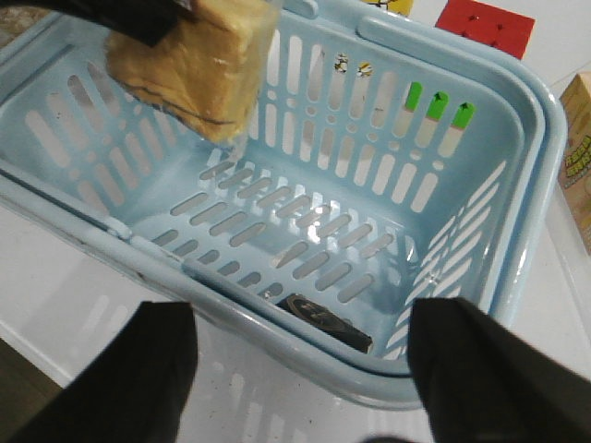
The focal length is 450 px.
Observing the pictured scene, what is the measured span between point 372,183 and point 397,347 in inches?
5.92

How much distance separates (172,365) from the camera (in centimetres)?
9.0

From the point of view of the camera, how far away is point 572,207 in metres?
0.441

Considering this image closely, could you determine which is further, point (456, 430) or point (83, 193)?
point (83, 193)

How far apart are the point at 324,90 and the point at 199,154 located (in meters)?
0.164

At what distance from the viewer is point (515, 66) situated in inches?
11.19

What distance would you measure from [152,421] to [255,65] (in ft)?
0.636

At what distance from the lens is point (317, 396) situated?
35.6 centimetres

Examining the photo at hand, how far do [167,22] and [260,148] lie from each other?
24.8 centimetres

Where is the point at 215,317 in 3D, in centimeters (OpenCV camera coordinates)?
(-3.4, 4.8, 20.2)

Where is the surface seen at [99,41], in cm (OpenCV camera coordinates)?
(-13.3, -11.6, 31.7)

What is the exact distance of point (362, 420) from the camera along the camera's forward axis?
0.349 metres

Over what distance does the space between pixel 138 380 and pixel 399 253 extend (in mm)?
354

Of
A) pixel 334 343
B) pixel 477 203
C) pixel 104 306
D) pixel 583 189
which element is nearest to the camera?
pixel 334 343

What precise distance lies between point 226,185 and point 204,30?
244 mm

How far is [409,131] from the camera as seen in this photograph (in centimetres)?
35.0

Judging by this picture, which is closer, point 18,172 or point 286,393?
point 18,172

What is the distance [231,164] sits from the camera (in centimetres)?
46.0

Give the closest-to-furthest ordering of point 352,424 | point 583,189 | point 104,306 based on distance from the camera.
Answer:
point 352,424 → point 104,306 → point 583,189

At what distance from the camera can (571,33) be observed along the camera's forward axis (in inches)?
23.41

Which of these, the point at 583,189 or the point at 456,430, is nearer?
the point at 456,430

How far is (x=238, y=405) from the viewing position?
351 millimetres

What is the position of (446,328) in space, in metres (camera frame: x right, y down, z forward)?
(0.034, 0.026, 0.101)
